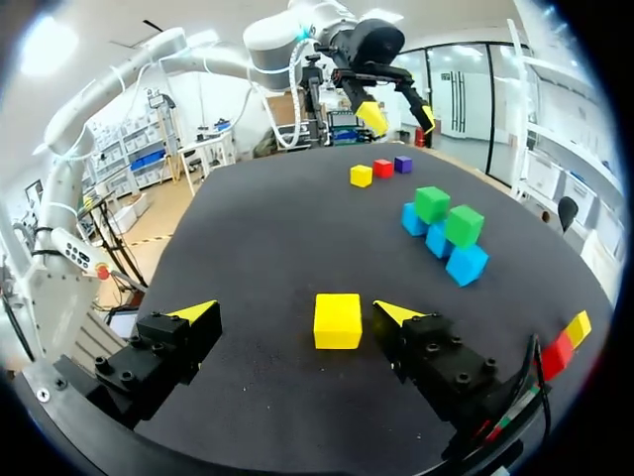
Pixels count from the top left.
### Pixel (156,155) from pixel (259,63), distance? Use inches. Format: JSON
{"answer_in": 169.7}

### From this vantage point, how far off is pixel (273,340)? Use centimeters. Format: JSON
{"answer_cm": 14.3}

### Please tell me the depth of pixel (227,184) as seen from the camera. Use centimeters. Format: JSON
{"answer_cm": 45.1}

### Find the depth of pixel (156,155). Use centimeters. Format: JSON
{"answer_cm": 326.9}

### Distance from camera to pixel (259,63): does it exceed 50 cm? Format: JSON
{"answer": false}

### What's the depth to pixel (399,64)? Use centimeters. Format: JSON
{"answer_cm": 342.8}

